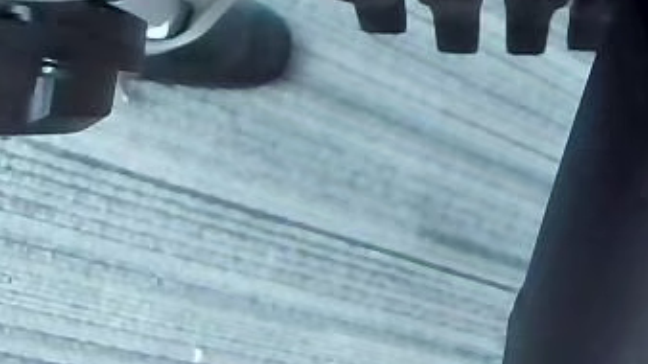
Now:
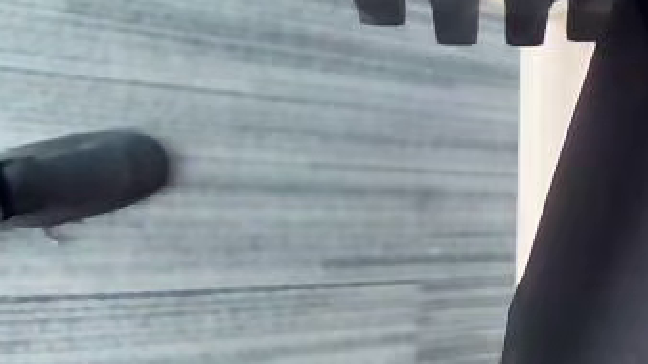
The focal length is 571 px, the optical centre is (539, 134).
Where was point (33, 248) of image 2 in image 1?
hidden
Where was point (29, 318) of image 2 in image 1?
[66, 182]
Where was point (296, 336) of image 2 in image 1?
[361, 310]
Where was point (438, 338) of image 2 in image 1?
out of view
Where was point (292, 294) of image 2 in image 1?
[374, 256]
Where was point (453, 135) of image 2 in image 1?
hidden
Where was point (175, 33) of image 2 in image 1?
out of view
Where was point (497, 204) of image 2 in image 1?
hidden
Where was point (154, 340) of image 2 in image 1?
[201, 258]
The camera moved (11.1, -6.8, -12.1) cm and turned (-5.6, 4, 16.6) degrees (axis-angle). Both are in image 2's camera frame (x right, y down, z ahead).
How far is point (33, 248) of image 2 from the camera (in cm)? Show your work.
In image 1: hidden, so can't triangulate
Depth by eye ≈ 47.5 cm
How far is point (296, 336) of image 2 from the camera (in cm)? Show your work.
In image 1: (361, 310)
Lens distortion: small
With the camera's turn undone = (361, 310) rotated by (5.6, -4, -16.6) degrees = (373, 303)
Disparity in x = 373 − 296 = 77 px
Pixels from centre = 373 − 539 = -166 px
Depth = (focal length × move right − pixels from centre × move ahead) / disparity = (571 × 11.1 − (-166) × (-12.1)) / 77 = (6338.1 − 2008.6) / 77 = 4329.5 / 77 = 56.2 cm
